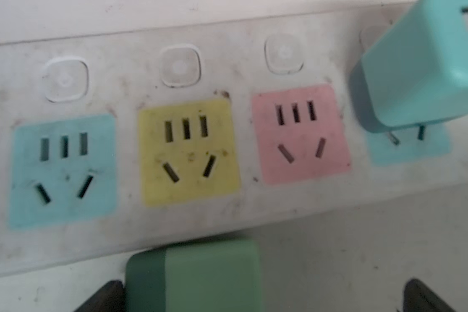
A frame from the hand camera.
Can you say whether the gripper must move left to come in line with the white power strip, which is not moving? Yes or no? Answer: Yes.
Toward which side of the frame must the white power strip be moved to get to the teal plug? Say left or right. Answer: Right.
is the white power strip closer to the camera than the teal plug or farther? one word please Answer: Farther.
